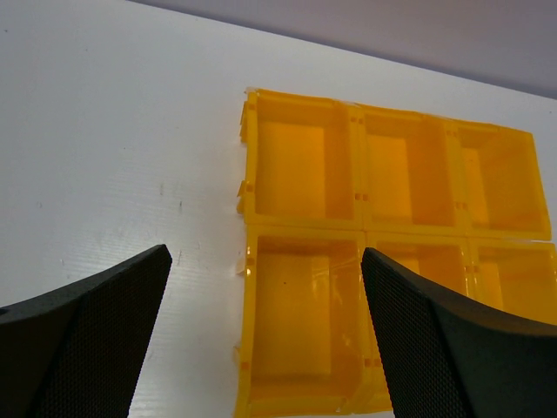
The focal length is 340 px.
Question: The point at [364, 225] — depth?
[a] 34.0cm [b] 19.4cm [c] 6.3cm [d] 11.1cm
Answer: a

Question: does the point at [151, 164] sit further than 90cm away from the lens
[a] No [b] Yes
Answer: a

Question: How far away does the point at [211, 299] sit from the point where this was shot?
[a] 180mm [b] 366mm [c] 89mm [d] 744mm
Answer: b

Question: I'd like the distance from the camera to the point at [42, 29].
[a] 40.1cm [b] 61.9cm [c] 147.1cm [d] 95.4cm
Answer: a

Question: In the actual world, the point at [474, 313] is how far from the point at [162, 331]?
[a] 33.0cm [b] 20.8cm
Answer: a

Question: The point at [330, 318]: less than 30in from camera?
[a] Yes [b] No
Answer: a

